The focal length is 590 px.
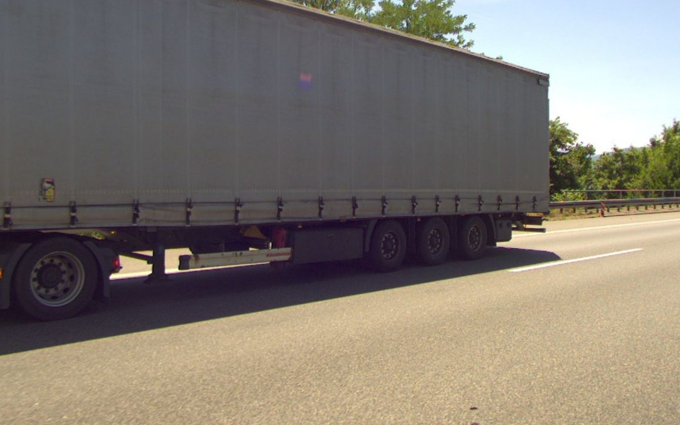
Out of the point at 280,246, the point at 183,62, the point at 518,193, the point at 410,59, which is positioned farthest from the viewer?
the point at 518,193

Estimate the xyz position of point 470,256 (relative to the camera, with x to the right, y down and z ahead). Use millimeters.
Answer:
(2584, 840, 12177)

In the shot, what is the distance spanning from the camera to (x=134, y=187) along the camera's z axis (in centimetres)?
682

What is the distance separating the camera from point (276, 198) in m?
8.41

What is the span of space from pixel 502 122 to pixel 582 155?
2760cm

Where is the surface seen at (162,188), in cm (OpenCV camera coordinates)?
(-218, -28, 709)

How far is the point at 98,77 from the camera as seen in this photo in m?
6.50

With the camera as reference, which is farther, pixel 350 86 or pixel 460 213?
pixel 460 213

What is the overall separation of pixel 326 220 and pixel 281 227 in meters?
1.04

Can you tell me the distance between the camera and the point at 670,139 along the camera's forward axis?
2299 inches

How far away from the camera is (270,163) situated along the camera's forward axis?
833 centimetres

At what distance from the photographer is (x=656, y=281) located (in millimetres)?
9302

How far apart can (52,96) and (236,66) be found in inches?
99.5

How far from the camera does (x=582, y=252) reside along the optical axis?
1298cm

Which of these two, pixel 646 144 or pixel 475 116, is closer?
pixel 475 116

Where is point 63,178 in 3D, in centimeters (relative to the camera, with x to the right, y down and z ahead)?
(-305, -35, 628)

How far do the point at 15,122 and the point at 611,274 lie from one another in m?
8.93

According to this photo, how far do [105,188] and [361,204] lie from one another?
170 inches

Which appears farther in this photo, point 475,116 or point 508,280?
point 475,116

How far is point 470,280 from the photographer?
9181mm

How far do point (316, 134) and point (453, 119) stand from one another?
11.7 ft

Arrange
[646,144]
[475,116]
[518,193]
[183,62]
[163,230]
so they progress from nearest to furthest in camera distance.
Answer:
1. [183,62]
2. [163,230]
3. [475,116]
4. [518,193]
5. [646,144]

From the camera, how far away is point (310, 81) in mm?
8847
